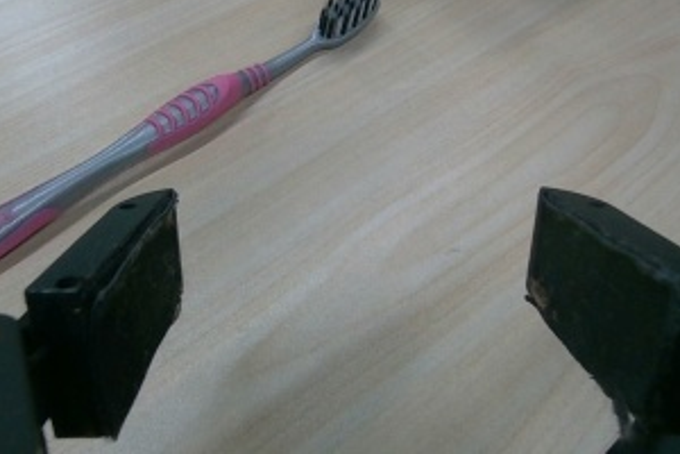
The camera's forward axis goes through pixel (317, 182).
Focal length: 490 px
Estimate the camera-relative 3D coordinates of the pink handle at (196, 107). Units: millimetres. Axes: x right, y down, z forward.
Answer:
-40, -24, 163
